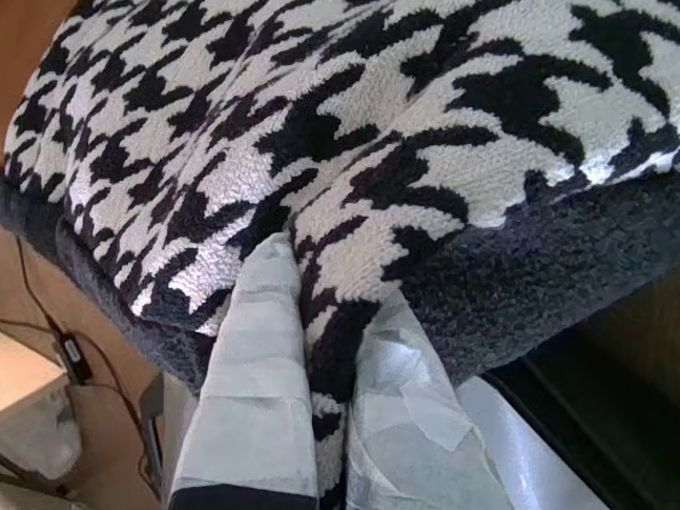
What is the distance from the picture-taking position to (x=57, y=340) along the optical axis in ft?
3.955

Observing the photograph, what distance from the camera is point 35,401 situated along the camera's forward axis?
1.206 metres

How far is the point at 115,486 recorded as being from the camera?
1.270 m

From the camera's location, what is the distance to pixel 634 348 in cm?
60.2

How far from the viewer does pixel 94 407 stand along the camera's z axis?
1.231 metres

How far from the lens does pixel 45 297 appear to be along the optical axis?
1.237 metres

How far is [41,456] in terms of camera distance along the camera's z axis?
4.118 ft

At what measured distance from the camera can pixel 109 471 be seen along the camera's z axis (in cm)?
126.4
